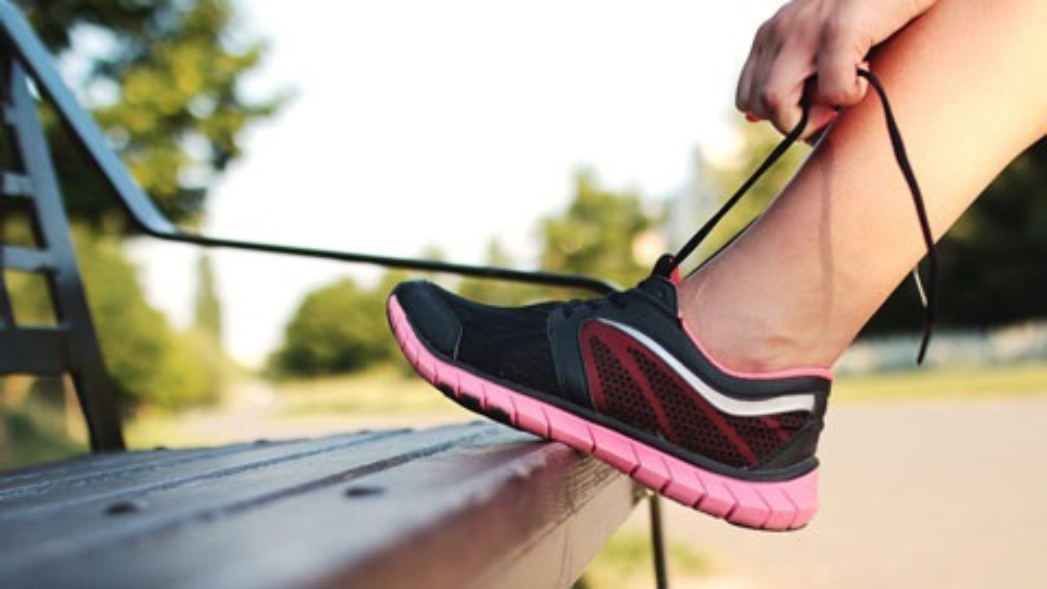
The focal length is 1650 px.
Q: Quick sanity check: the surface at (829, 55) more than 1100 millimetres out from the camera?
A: no
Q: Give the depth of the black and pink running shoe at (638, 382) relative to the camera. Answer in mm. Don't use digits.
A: eight hundred sixty-eight millimetres
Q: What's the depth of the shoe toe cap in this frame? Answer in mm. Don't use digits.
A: nine hundred millimetres
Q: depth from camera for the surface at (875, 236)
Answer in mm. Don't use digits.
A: eight hundred sixty-eight millimetres
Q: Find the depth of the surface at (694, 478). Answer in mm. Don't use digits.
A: eight hundred forty-three millimetres
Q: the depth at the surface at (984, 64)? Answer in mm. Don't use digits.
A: eight hundred fifty-two millimetres
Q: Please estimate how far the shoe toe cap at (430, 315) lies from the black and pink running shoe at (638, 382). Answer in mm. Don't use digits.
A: one hundred twenty millimetres
